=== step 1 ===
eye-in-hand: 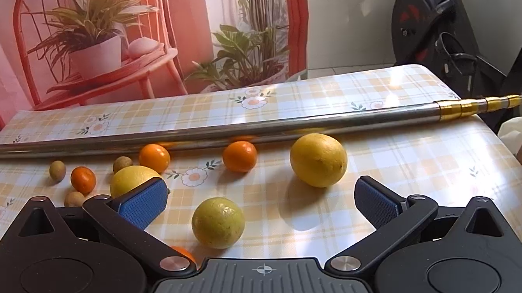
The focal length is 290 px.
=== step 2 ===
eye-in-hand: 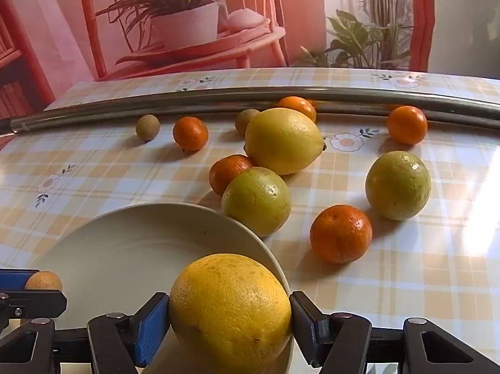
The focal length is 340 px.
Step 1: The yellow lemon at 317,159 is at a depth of 0.275 m.
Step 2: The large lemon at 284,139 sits 0.250 m from the camera.
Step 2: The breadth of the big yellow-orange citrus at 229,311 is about 0.042 m.
